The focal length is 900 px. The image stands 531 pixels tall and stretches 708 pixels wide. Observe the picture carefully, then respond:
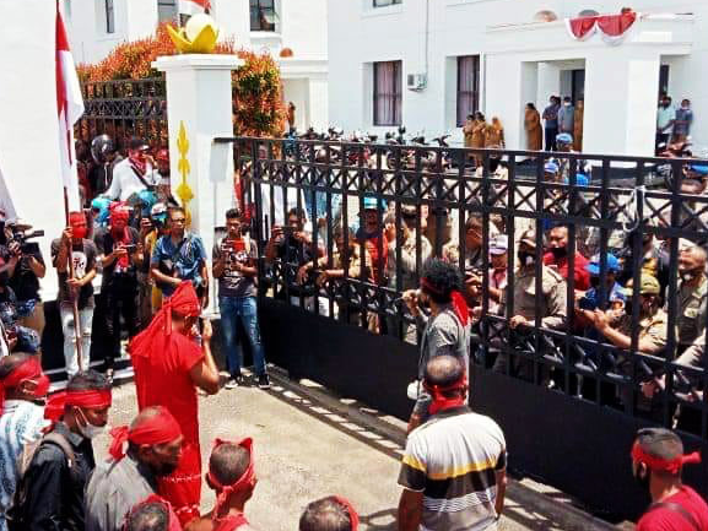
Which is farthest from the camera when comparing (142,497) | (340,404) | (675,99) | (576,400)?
(675,99)

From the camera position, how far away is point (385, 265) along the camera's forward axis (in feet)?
24.5

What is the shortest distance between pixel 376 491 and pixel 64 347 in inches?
142

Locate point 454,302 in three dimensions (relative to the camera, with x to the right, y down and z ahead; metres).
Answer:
(0.58, 0.21, 5.31)

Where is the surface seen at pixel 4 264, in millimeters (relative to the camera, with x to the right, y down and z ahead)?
(-2779, -10, 6941)

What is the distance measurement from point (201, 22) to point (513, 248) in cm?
463

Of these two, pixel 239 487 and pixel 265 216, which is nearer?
pixel 239 487

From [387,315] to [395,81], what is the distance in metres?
19.2

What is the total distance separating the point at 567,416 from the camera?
6.02m

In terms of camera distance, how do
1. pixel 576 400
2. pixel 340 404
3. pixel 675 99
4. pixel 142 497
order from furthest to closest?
pixel 675 99
pixel 340 404
pixel 576 400
pixel 142 497

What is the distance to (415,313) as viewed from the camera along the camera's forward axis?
6981mm

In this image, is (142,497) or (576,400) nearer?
(142,497)

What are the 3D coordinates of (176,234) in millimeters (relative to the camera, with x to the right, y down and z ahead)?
(-1624, -280, 8088)

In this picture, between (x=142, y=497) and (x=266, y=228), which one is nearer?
(x=142, y=497)

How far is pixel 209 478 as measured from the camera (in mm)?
3551

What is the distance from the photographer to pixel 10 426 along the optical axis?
4.07 m

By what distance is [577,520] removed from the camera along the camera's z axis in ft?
18.9

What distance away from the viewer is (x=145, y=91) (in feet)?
37.7

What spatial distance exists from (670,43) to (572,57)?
2.05 metres

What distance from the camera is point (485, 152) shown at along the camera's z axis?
6.24m

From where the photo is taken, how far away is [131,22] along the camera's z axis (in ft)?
95.9

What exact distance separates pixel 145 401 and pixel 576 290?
299 cm

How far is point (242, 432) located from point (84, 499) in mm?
3543
